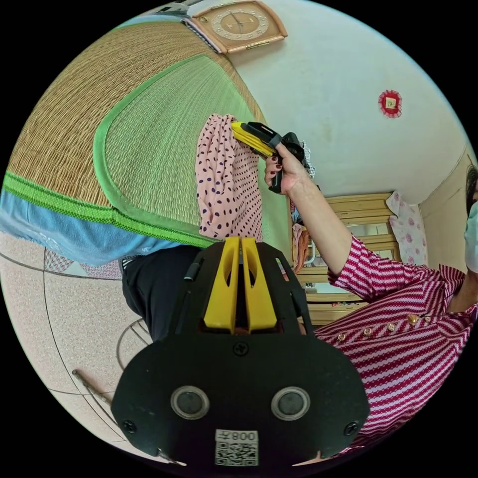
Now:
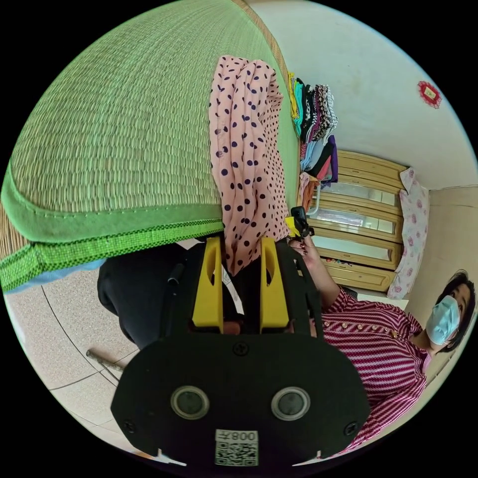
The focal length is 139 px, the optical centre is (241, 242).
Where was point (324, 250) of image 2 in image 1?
[328, 295]
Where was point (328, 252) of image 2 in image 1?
[333, 296]
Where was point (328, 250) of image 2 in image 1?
[332, 294]
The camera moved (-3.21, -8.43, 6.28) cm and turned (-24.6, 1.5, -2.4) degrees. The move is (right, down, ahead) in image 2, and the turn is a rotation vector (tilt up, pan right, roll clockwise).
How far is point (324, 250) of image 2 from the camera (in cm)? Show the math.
Match in image 1: (328, 295)
Lens distortion: too large to triangulate
Depth: about 171.0 cm
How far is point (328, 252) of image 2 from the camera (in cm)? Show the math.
Match in image 1: (333, 296)
Lens distortion: too large to triangulate
Depth: about 168.2 cm
